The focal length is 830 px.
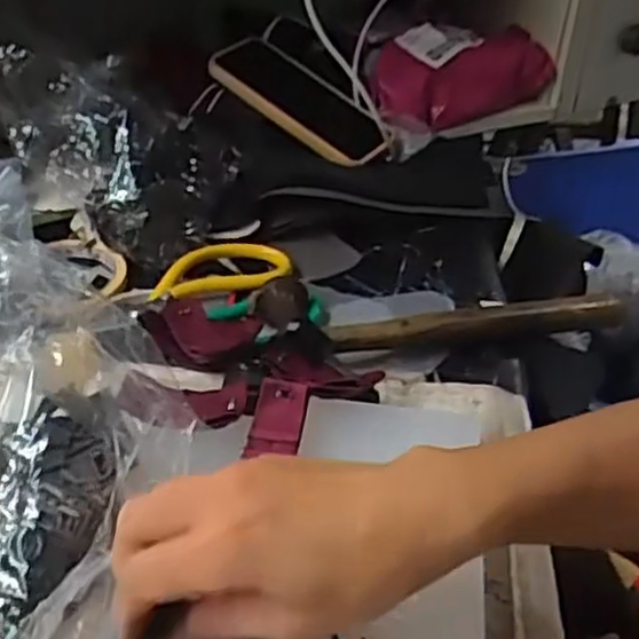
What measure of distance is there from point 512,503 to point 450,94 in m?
0.53

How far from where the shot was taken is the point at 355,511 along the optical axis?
294 mm

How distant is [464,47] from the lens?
763 mm

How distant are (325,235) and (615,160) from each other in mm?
494

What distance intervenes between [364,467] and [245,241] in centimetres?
34.9

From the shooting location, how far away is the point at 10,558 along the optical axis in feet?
1.00

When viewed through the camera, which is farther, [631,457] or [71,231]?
[71,231]

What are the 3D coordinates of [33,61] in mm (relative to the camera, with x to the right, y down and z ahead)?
(-217, -196, 611)

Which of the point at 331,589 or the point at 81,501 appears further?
the point at 81,501

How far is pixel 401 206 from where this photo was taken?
646 millimetres

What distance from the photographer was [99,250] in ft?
2.02

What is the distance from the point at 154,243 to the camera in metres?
0.60

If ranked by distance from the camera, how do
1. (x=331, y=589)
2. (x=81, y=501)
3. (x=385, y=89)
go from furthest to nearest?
1. (x=385, y=89)
2. (x=81, y=501)
3. (x=331, y=589)

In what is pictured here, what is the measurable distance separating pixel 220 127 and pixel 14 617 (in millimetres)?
464

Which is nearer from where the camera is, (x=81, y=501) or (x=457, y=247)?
(x=81, y=501)

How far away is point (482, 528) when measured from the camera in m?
0.30

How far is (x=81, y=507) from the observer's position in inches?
13.69

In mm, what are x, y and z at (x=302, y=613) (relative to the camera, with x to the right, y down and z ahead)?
(-6, 103, 290)

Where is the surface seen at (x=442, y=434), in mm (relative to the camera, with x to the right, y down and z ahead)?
(64, 61, 447)

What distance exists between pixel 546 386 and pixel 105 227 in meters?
0.33

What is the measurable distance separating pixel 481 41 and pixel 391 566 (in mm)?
607

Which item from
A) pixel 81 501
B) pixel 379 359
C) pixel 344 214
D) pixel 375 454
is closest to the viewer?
pixel 81 501

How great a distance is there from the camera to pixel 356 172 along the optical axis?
0.67 metres
